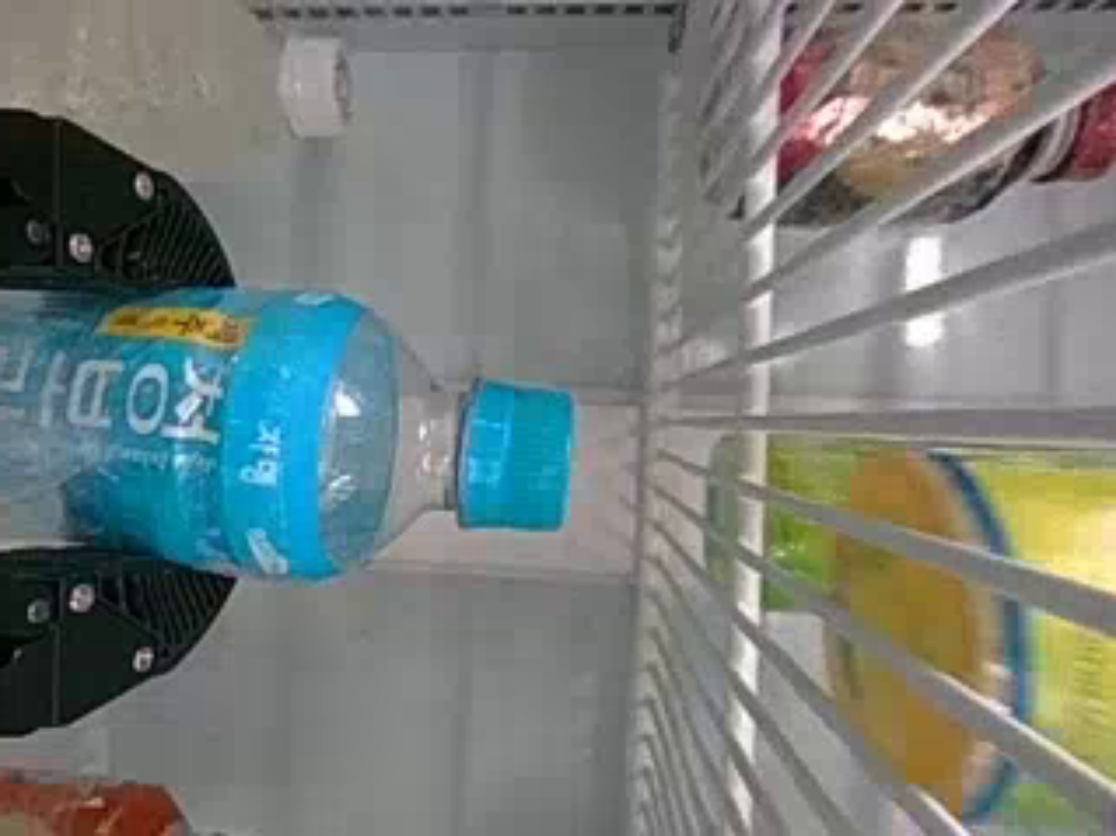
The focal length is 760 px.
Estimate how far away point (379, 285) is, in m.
0.40
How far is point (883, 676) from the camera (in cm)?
12.5
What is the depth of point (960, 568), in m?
0.08
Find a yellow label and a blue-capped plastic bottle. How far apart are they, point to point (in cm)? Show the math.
Yellow label: at (208, 327), depth: about 14.8 cm
Blue-capped plastic bottle: at (218, 428), depth: about 14.1 cm
Difference in the image plane: about 2.0 cm
Depth difference = 14.8 - 14.1 = 0.7 cm
Straight-line distance = sqrt(difference in the image plane^2 + depth difference^2) = sqrt(2.0^2 + 0.7^2) = 2.1 cm
